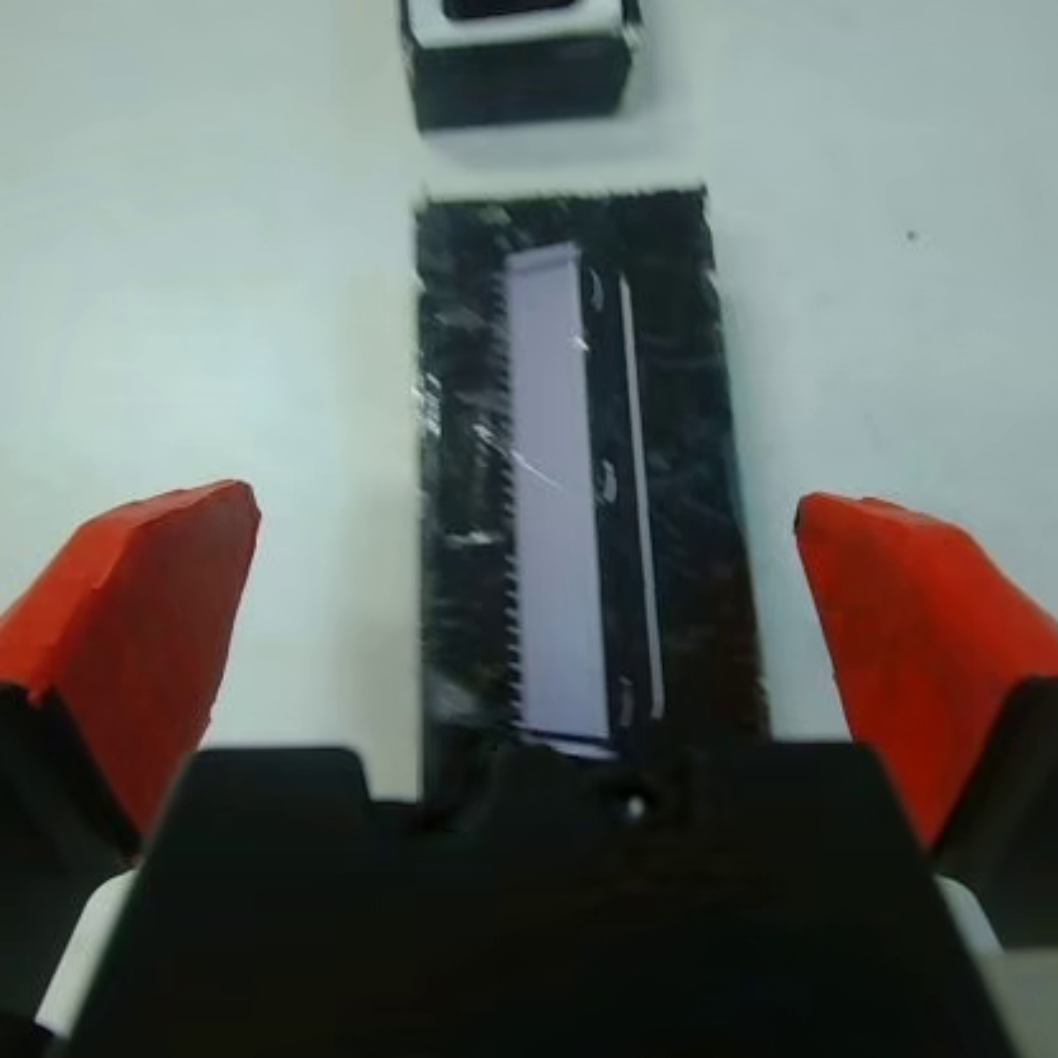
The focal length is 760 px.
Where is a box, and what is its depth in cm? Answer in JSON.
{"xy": [518, 29], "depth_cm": 15.2}
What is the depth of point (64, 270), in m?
0.170
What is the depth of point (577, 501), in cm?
12.6
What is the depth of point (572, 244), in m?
0.136
